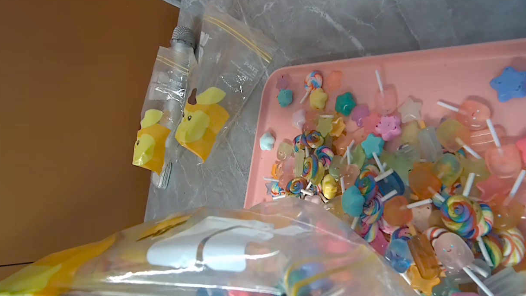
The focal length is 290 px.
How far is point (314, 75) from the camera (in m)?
0.35
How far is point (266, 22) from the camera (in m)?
0.45
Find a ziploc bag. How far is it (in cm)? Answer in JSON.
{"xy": [234, 49], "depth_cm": 43.7}
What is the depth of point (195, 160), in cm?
54.9
